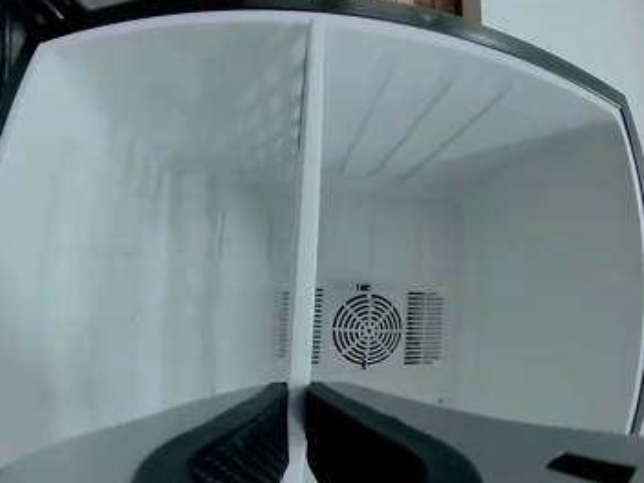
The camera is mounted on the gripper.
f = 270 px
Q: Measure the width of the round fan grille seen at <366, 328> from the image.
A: 8 centimeters
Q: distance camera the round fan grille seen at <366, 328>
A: 30 centimeters
